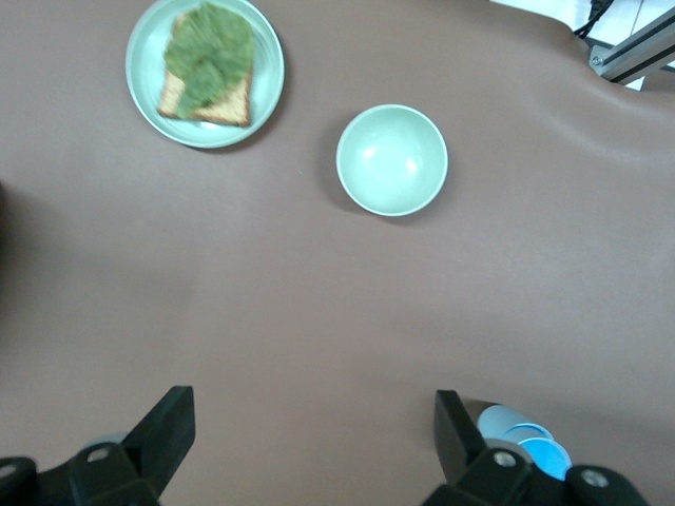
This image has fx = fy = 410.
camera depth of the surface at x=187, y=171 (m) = 0.55
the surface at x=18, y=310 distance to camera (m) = 0.55
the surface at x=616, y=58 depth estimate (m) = 0.51
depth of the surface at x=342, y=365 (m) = 0.56
